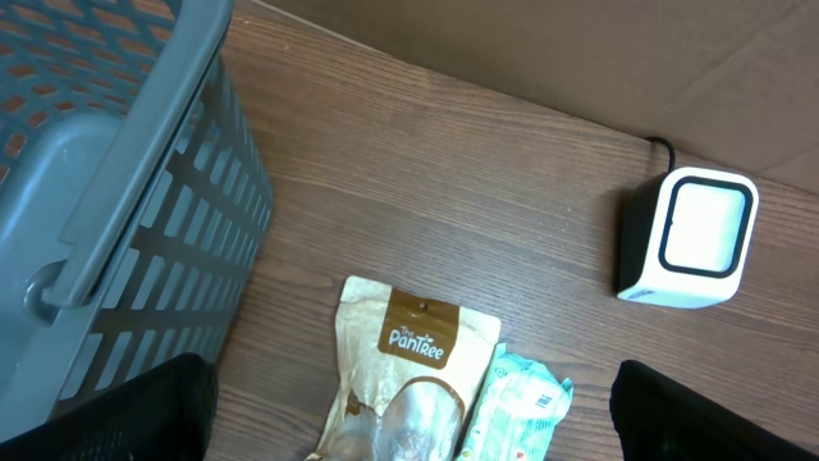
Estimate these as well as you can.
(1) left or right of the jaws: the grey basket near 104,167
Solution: left
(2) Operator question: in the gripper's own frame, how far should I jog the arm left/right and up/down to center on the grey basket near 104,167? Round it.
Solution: left by 11 centimetres, up by 3 centimetres
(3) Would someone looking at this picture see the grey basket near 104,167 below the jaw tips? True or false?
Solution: false
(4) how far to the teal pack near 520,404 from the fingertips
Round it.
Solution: around 32 centimetres
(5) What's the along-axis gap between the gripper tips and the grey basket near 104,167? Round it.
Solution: around 7 centimetres
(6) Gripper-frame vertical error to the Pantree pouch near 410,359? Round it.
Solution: down by 19 centimetres
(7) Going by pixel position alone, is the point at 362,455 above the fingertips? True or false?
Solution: false
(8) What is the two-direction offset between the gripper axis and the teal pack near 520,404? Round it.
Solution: right by 10 centimetres, down by 23 centimetres
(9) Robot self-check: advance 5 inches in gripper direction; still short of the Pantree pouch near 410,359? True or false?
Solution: true
